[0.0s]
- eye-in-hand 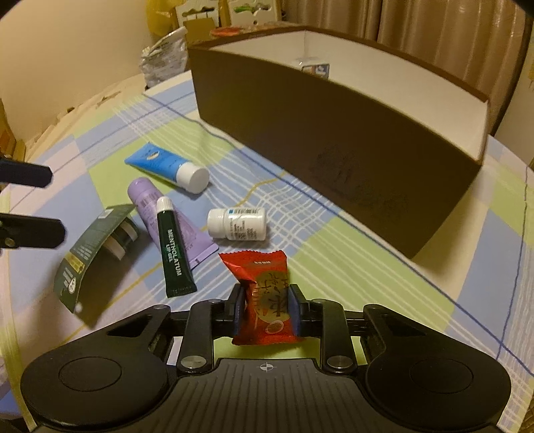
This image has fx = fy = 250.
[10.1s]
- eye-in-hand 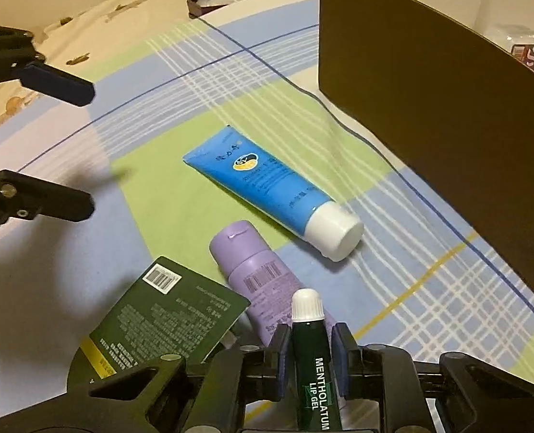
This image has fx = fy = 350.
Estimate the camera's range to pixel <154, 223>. 23.2 cm
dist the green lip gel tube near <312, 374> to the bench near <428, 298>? 10.3 cm
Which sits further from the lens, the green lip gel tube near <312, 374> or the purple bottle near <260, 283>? the purple bottle
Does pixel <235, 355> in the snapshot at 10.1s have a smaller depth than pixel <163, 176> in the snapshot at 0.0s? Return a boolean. true
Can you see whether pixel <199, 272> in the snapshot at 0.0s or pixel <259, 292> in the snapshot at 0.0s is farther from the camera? pixel <199, 272> in the snapshot at 0.0s
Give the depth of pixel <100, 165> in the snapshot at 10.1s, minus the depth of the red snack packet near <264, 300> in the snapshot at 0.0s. 14.1 cm
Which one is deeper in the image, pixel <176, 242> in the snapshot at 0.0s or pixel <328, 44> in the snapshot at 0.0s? pixel <328, 44> in the snapshot at 0.0s
